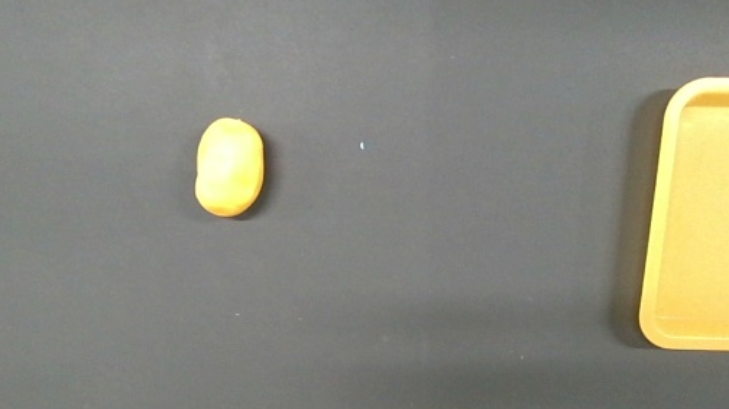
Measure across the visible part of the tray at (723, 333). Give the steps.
True size ≈ 26.6 cm
Opposite edges: (717, 78), (717, 350)
Size in the image = 350 − 78 = 272 px
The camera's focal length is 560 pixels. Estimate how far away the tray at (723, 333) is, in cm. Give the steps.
Depth = focal length × true size / size in the image = 560 × 26.6 / 272 = 54.8 cm
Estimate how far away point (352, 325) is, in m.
0.599
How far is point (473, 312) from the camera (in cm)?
59.1
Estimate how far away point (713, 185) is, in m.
0.551
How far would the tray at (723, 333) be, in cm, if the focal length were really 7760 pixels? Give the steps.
Depth = focal length × true size / size in the image = 7760 × 26.6 / 272 = 758.9 cm
